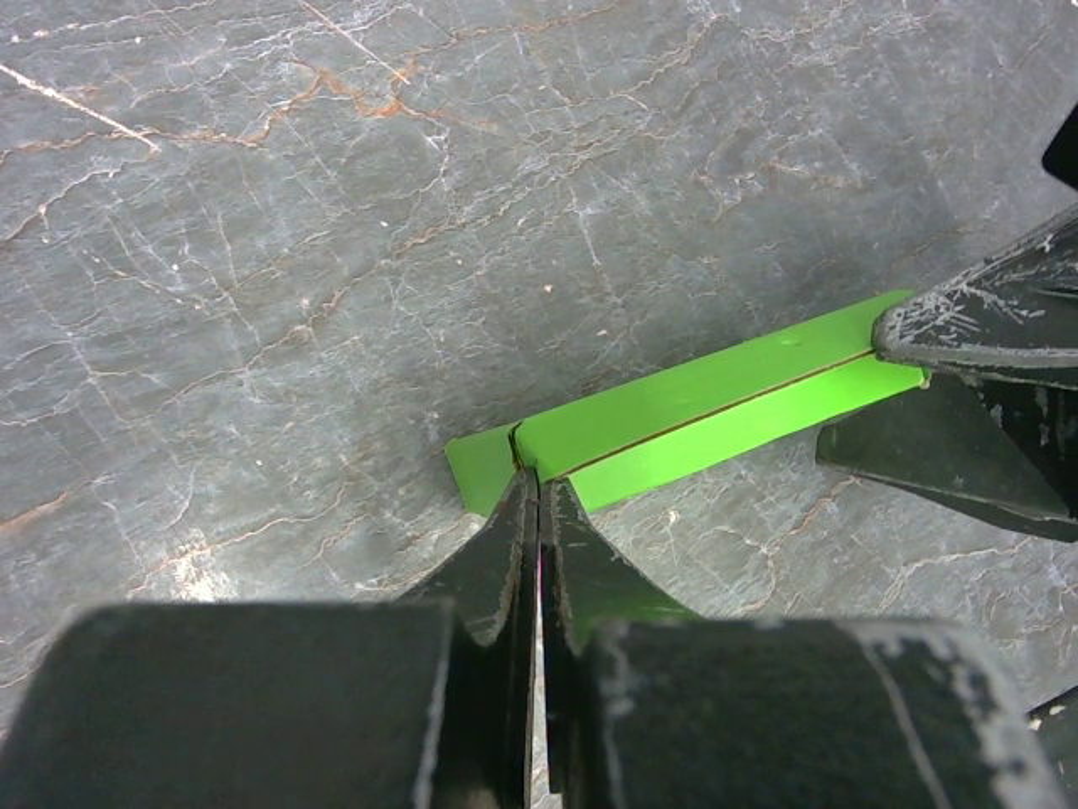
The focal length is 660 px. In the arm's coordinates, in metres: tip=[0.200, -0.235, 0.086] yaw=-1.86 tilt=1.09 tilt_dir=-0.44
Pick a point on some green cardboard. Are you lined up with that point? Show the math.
Green cardboard: pixel (627, 439)
Where the gripper would land if lowered straight down: (476, 508)
Offset right in the image ≈ 0.016 m
Offset up in the image ≈ 0.011 m
Image right, in the arm's axes = (cos(yaw), sin(yaw)) = (cos(-1.86), sin(-1.86)) = (-0.285, -0.958)
Image up, in the arm's axes = (-sin(yaw), cos(yaw)) = (0.958, -0.285)
Move = offset right × image right + offset up × image up = 0.016 × (-0.285, -0.958) + 0.011 × (0.958, -0.285) = (0.006, -0.018) m
Target = tip + move = (0.200, -0.235) + (0.006, -0.018) = (0.206, -0.253) m
Distance to move = √(0.006² + (-0.018)²) = 0.019 m
Lined up (within 0.02 m)? 0.019 < 0.02, so yes
